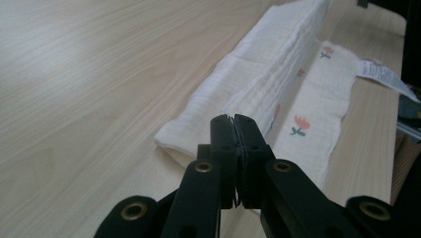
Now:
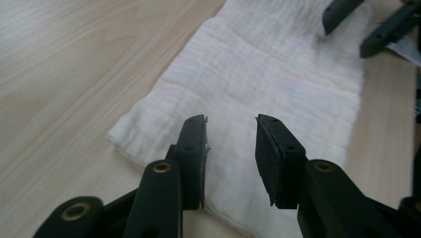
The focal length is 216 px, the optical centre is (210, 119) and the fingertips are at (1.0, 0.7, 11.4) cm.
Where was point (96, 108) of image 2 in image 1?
[149, 119]
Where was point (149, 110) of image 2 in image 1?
[186, 118]
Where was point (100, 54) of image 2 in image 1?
[151, 83]
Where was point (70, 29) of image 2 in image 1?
[130, 67]
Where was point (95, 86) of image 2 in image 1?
[149, 105]
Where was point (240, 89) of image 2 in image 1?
[251, 99]
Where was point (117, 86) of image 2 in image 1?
[163, 104]
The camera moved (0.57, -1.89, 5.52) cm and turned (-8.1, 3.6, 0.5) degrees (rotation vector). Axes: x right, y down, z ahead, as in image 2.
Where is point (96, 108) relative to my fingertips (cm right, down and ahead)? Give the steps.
Match in image 1: (149, 119)
Lens distortion: small
With the camera's turn undone = (149, 119) rotated by (8.1, -3.6, -0.5) degrees = (133, 89)
Parallax in x = 133 - 96 = 37 px
Pixels from centre = 133 - 210 = -77 px
Depth = (focal length × move right - pixels from centre × move ahead) / parallax = (216 × 0.57 - (-77) × 5.52) / 37 = (123.12 - (-425.04)) / 37 = 548.16 / 37 = 14.8 cm
Right of the camera = (x - centre x) × depth / focal length = (96 - 210) × 14.8 / 216 = -7.8 cm
Down from the camera = (y - centre y) × depth / focal length = (108 - 119) × 14.8 / 216 = -0.8 cm
Offset = (right, down, depth) - fingertips = (-7.8, -0.8, 14.8) - (1.0, 0.7, 11.4) = (-8.8, -1.5, 3.4) cm
Between the fingers? no
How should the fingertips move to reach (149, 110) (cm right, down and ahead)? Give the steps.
Match in image 1: (186, 118)
Lens distortion: small
With the camera's turn undone = (186, 118) rotated by (8.1, -3.6, -0.5) degrees = (172, 87)
Parallax in x = 172 - 149 = 23 px
Pixels from centre = 172 - 210 = -38 px
Depth = (focal length × move right - pixels from centre × move ahead) / parallax = (216 × 0.57 - (-38) × 5.52) / 23 = (123.12 - (-209.76)) / 23 = 332.88 / 23 = 14.5 cm
Right of the camera = (x - centre x) × depth / focal length = (149 - 210) × 14.5 / 216 = -4.1 cm
Down from the camera = (y - centre y) × depth / focal length = (110 - 119) × 14.5 / 216 = -0.6 cm
Offset = (right, down, depth) - fingertips = (-4.1, -0.6, 14.5) - (1.0, 0.7, 11.4) = (-5.1, -1.3, 3.1) cm
Between the fingers? no
